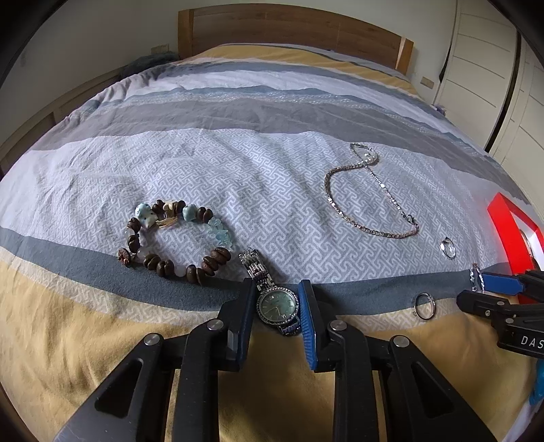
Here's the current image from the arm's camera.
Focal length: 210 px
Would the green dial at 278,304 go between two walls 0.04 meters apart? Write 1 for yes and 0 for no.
1
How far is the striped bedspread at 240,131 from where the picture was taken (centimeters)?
About 22.1 centimeters from the camera.
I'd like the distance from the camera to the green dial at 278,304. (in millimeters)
Around 103 millimeters.
